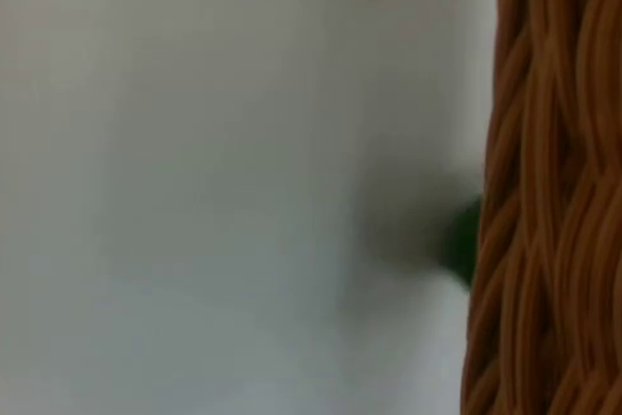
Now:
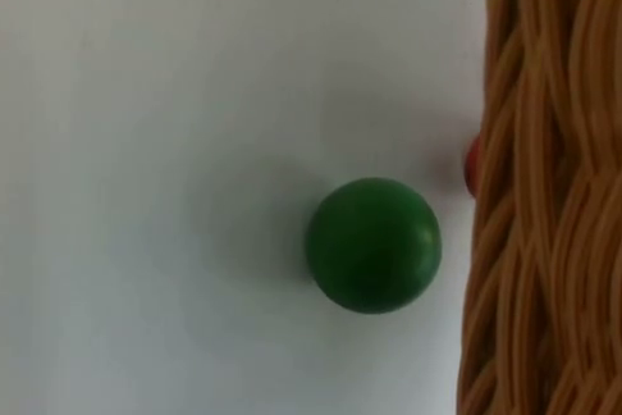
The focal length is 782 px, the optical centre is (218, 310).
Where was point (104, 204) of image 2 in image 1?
[274, 193]
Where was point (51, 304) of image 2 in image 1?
[223, 275]
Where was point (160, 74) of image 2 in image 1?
[332, 86]
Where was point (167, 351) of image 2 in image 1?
[307, 326]
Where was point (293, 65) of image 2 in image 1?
[438, 86]
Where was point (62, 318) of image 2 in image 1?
[230, 288]
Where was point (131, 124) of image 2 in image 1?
[303, 127]
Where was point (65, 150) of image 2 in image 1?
[251, 145]
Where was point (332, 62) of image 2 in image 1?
[470, 85]
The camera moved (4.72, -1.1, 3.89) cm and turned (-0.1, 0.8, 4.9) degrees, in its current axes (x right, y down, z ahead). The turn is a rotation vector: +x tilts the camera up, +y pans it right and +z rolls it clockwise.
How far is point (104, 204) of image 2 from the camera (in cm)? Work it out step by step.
In image 1: (274, 193)
Lens distortion: small
With the camera's turn undone = (274, 193) rotated by (0.1, -0.8, -4.9) degrees = (253, 188)
Parallax in x = 253 - 104 = 149 px
Pixels from centre = 253 - 218 = 35 px
Depth = (focal length * move right - pixels from centre * move ahead) / parallax = (782 * 4.72 - 35 * 3.89) / 149 = (3691.04 - 136.15) / 149 = 3554.89 / 149 = 23.9 cm
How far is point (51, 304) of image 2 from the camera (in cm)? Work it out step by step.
In image 1: (223, 275)
Lens distortion: small
With the camera's turn undone = (223, 275) rotated by (0.1, -0.8, -4.9) degrees = (209, 274)
Parallax in x = 209 - 51 = 158 px
Pixels from centre = 209 - 218 = -9 px
Depth = (focal length * move right - pixels from centre * move ahead) / parallax = (782 * 4.72 - (-9) * 3.89) / 158 = (3691.04 - (-35.01)) / 158 = 3726.05 / 158 = 23.6 cm
